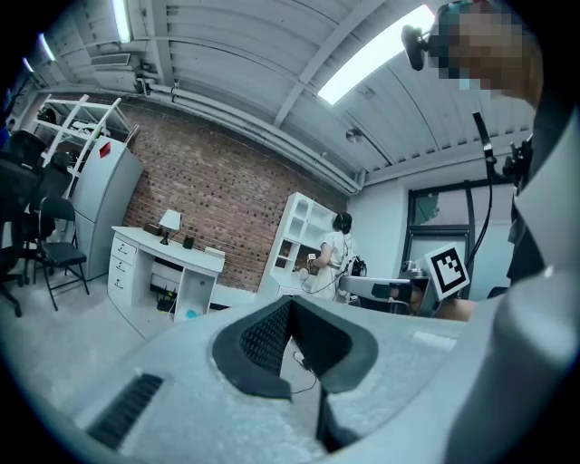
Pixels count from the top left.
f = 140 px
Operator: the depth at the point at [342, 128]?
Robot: Approx. 1.59 m.
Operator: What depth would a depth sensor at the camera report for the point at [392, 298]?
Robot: Approx. 0.15 m.
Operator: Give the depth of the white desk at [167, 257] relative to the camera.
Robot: Approx. 0.95 m.
